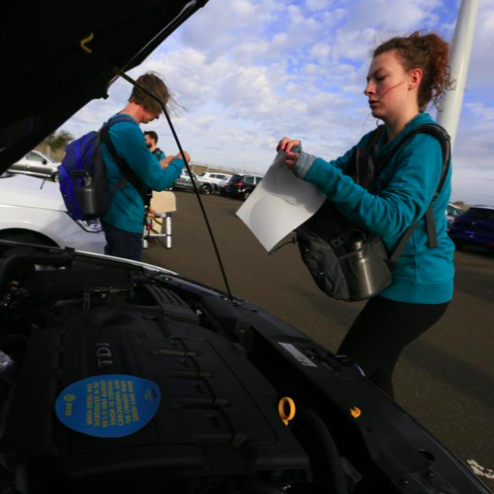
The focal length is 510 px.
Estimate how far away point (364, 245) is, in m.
1.492
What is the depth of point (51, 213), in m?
3.153
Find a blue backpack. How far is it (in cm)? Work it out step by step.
Pixel: (91, 174)
Opposite edges: (78, 219), (111, 118)
Size in pixels = sqrt((111 - 78)^2 + (219 - 118)^2) = 106 px
Actual size ≈ 49.7 cm
Depth = focal length * actual size / size in pixels = 510 * 49.7 / 106 = 239.1 cm
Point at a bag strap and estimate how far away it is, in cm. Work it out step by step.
Pixel: (444, 174)
Opposite edges: (393, 266), (434, 123)
Size in pixels = sqrt((434 - 393)^2 + (266 - 123)^2) = 149 px
Actual size ≈ 42.3 cm
Depth = focal length * actual size / size in pixels = 510 * 42.3 / 149 = 144.8 cm
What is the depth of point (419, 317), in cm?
155.3
